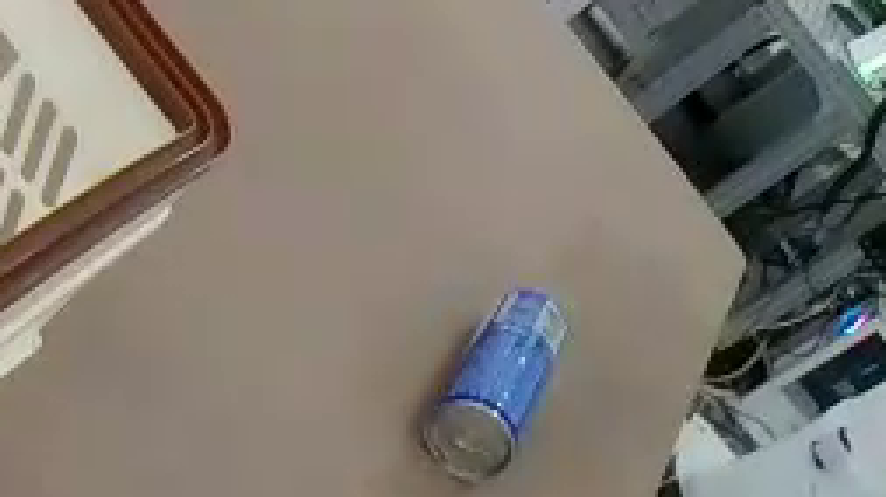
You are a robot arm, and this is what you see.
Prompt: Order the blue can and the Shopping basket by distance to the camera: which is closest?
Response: Shopping basket

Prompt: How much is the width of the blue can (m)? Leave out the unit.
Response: 0.056

